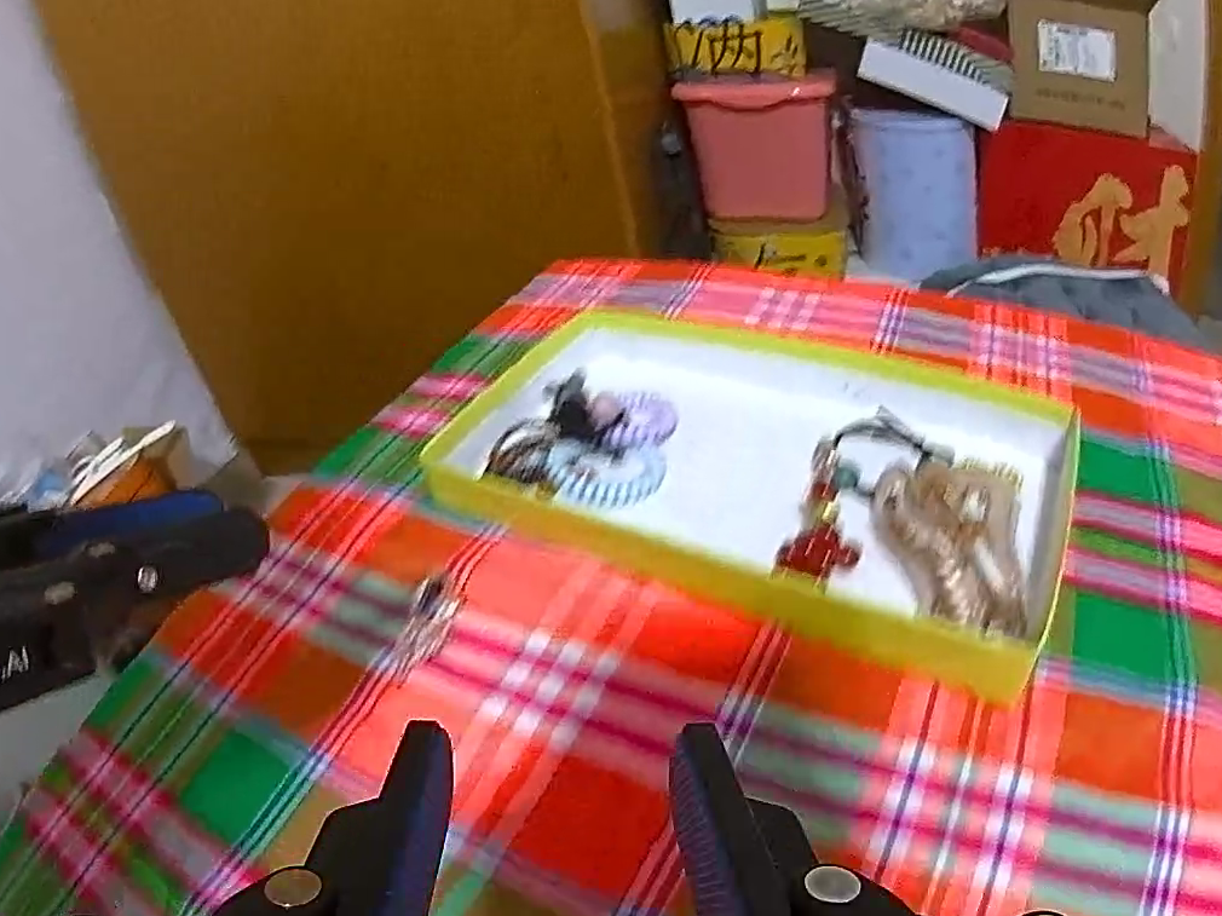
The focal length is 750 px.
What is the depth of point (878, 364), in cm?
33.4
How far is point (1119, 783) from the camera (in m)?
0.19
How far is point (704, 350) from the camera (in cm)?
39.2
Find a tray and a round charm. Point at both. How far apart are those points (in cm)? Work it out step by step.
Tray: pixel (758, 398), depth ≈ 37.5 cm
Round charm: pixel (583, 474), depth ≈ 34.8 cm
Difference in the image plane ≈ 10.3 cm
Depth difference = 37.5 - 34.8 = 2.7 cm
Straight-line distance = √(difference in the image plane² + depth difference²) = √(10.3² + 2.7²) = 10.6 cm
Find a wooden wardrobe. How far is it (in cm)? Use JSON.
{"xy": [349, 5], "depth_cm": 64.5}
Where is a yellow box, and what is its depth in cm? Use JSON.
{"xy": [993, 666], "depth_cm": 21.7}
